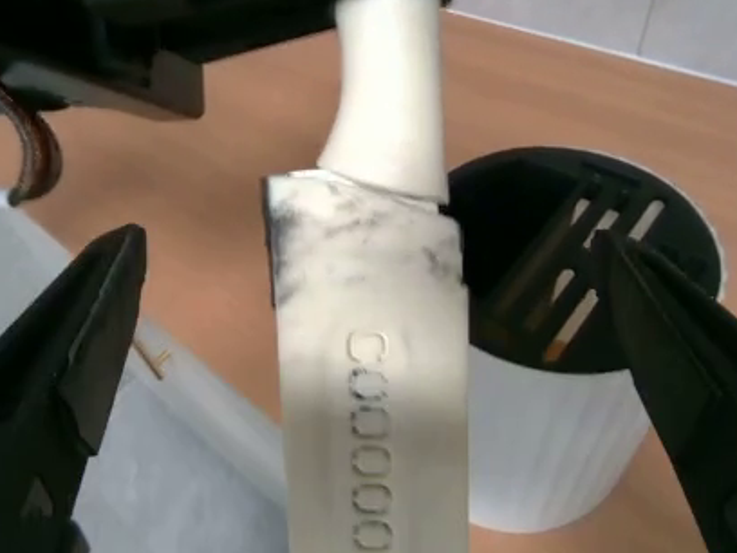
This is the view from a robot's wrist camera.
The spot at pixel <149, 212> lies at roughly 61 cm from the camera.
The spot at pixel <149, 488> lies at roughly 126 cm from the camera.
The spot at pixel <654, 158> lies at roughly 57 cm from the camera.
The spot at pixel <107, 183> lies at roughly 66 cm from the camera.
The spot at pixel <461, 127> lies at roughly 64 cm from the camera.
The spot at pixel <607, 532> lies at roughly 37 cm from the camera.
